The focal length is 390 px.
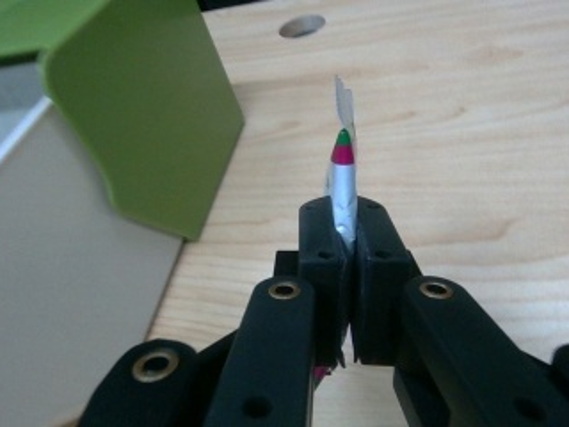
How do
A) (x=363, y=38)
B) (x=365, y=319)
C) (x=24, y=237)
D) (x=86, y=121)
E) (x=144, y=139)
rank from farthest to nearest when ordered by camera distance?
(x=363, y=38) > (x=144, y=139) > (x=86, y=121) > (x=24, y=237) > (x=365, y=319)

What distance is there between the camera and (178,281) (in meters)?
0.224

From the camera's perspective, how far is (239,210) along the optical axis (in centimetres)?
24.8

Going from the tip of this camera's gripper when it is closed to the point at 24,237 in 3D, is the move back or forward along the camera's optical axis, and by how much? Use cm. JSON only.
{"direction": "forward", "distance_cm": 2.8}

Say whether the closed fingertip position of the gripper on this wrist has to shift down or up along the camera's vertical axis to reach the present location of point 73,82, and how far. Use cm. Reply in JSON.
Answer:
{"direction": "up", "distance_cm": 6.0}

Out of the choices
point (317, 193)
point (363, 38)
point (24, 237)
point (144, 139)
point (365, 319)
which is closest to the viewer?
point (365, 319)

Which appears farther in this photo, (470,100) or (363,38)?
(363,38)

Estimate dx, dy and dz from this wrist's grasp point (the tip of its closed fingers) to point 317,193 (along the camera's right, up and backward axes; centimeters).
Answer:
(0.7, 2.1, -12.9)

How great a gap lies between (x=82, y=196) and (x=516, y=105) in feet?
0.841

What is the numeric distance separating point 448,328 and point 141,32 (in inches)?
7.77

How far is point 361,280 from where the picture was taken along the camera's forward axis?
8.0cm

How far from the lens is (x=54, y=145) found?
151 millimetres

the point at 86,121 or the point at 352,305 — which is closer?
the point at 352,305

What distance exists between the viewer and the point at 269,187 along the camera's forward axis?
255 millimetres

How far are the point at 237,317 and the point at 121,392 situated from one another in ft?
0.491

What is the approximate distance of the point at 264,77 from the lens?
0.351 meters

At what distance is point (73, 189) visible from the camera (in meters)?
0.160

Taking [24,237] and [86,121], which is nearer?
[24,237]

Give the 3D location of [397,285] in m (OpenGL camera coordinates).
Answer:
(0.023, -0.015, -0.078)

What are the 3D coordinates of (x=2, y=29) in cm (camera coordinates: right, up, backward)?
(-13.4, 8.8, -18.8)

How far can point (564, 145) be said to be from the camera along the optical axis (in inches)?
8.42

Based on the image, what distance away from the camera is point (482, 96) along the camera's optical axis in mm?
258

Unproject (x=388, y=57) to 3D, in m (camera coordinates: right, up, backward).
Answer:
(0.087, 0.130, -0.318)

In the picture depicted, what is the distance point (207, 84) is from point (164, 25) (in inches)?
1.89

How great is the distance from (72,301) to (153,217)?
55mm

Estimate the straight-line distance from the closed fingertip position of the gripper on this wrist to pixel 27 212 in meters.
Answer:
0.109

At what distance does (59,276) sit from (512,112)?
266 mm
